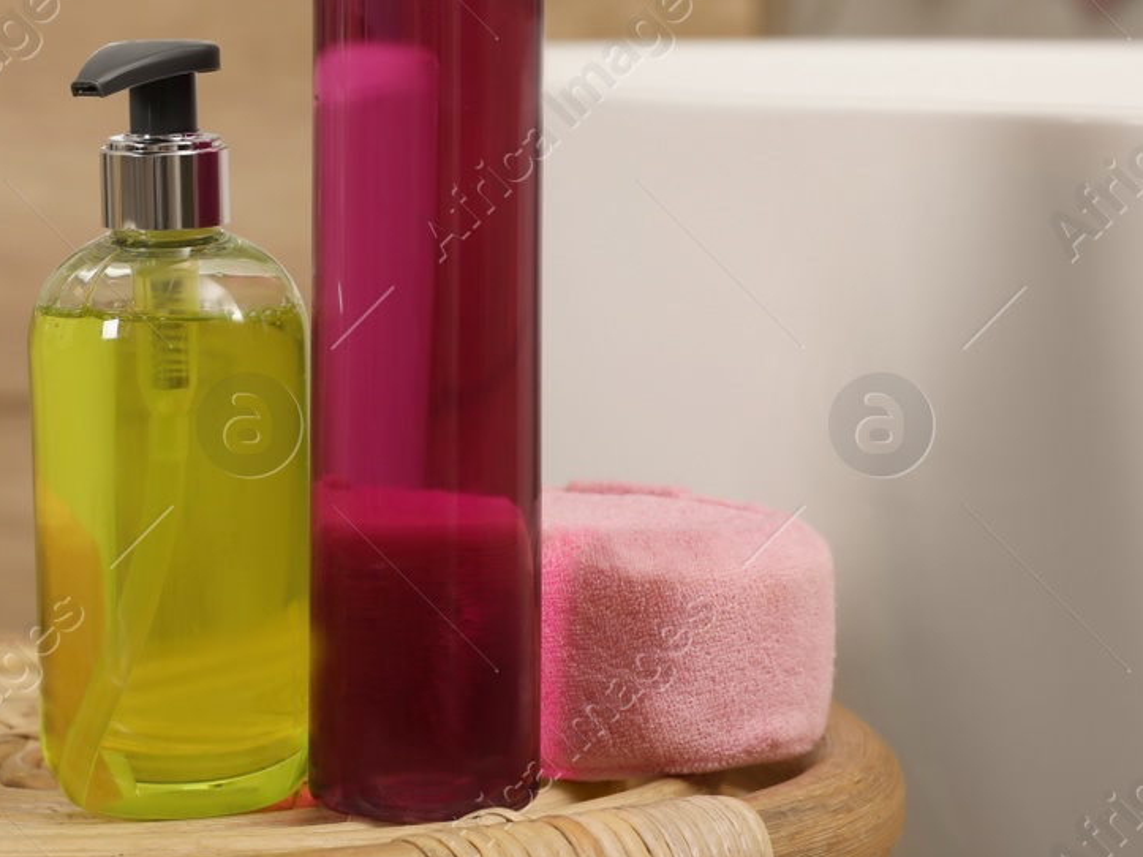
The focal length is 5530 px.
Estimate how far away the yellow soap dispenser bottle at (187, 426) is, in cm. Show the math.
Edges: (157, 40), (182, 818)
True span ≈ 17.2 cm
Span in pixels = √((182 − 157)² + (818 − 40)²) = 778 px
Depth = focal length × true span ÷ span in pixels = 5530 × 17.2 ÷ 778 = 122.3 cm
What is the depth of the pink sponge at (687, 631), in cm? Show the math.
Edges: (676, 488), (676, 775)
True span ≈ 6.4 cm
Span in pixels = 775 − 488 = 287 px
Depth = focal length × true span ÷ span in pixels = 5530 × 6.4 ÷ 287 = 123.3 cm
